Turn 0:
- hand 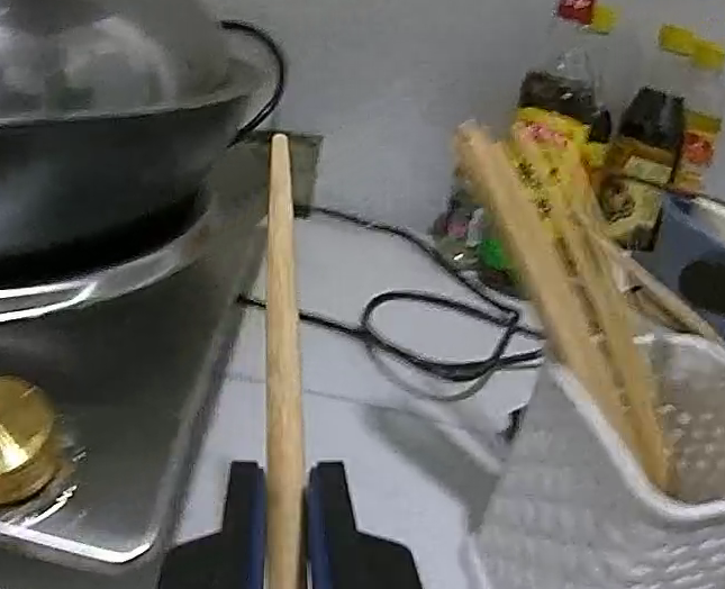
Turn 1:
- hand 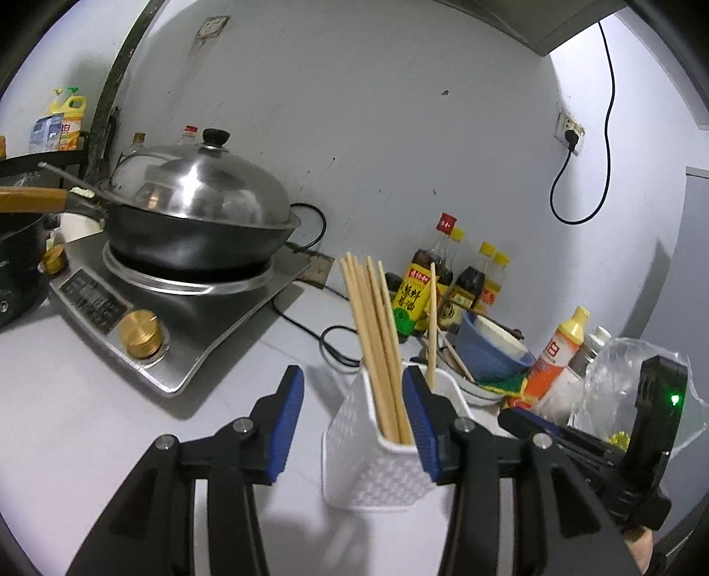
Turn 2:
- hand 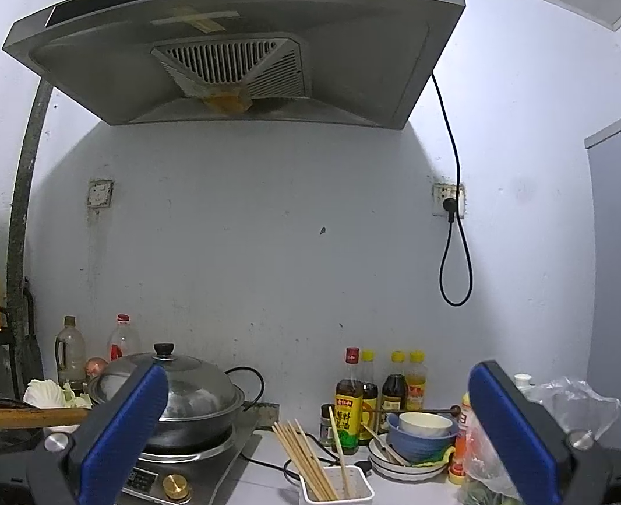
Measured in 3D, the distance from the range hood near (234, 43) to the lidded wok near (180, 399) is 71.0 centimeters.
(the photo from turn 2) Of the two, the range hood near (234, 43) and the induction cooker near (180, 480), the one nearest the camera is the induction cooker.
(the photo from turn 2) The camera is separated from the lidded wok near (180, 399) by 56.5 centimeters.
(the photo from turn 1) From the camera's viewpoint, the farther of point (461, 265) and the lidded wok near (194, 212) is point (461, 265).
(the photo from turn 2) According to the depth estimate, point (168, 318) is 92.5 centimeters from the camera.
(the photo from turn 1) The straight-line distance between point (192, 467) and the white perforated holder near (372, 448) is 12.5 centimeters.
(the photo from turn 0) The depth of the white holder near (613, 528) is 20.6 centimeters.
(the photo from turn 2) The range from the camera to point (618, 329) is 57.1 centimeters.
